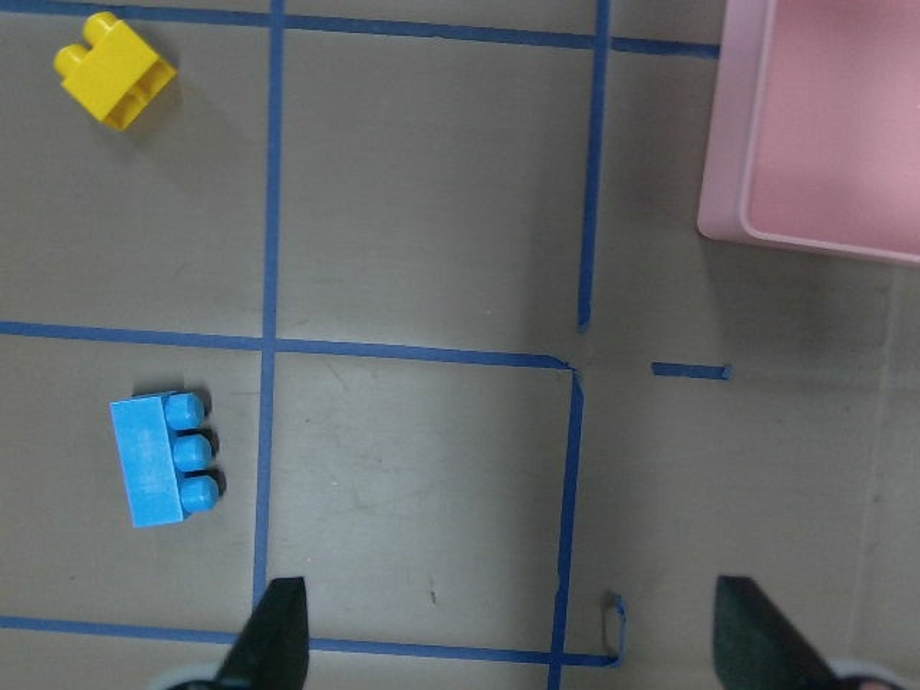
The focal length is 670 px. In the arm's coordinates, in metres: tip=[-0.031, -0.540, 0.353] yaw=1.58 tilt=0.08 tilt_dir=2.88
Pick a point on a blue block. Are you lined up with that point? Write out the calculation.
Blue block: pixel (161, 446)
Spot straight below the gripper: (474, 403)
Offset right in the picture ~ -0.231 m
Offset up in the picture ~ -0.023 m
Picture right, in the arm's axes = (cos(yaw), sin(yaw)) = (cos(1.58), sin(1.58)) = (-0.009, 1.000)
Picture up, in the arm's axes = (-sin(yaw), cos(yaw)) = (-1.000, -0.009)
Move = offset right * picture right + offset up * picture up = -0.231 * (-0.009, 1.000) + (-0.023) * (-1.000, -0.009) = (0.025, -0.231) m
New position = tip + move = (-0.031, -0.540) + (0.025, -0.231) = (-0.006, -0.771) m
Length of the move = sqrt(0.025**2 + (-0.231)**2) = 0.232 m
Lined up (within 0.02 m)? 0.232 >= 0.02, so no
